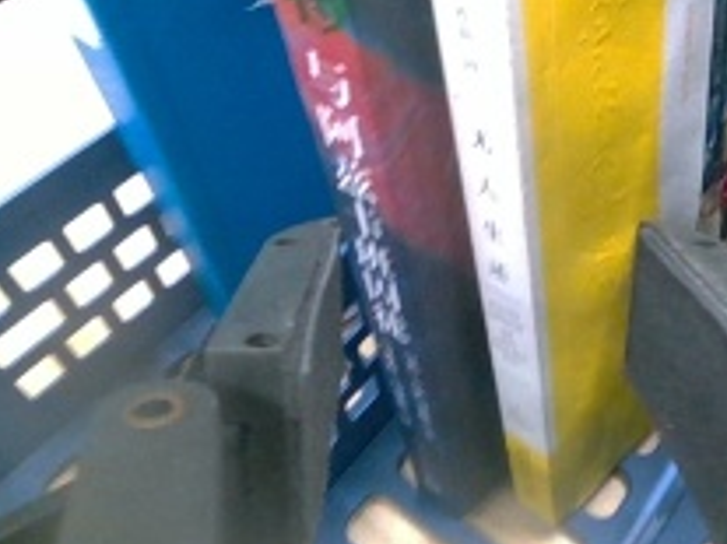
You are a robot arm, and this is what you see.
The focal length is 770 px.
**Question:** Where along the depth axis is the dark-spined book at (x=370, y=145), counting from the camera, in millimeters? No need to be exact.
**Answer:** Approximately 121mm.

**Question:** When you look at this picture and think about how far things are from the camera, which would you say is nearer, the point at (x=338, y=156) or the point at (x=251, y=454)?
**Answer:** The point at (x=251, y=454).

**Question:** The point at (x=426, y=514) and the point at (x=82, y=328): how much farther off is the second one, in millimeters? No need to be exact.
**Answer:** Approximately 36mm.

